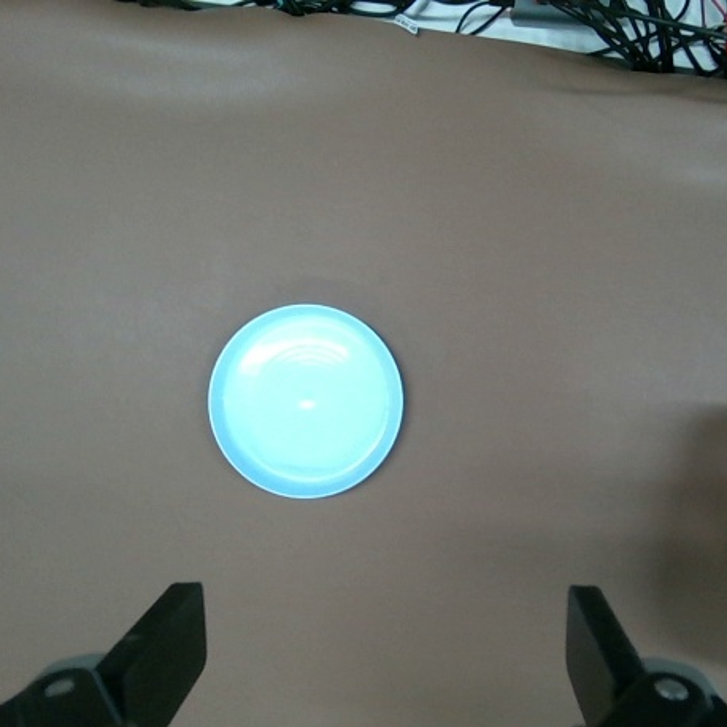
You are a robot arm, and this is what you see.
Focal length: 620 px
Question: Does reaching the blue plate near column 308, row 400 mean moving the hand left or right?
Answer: left

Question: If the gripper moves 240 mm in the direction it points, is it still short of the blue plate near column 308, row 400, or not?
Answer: yes

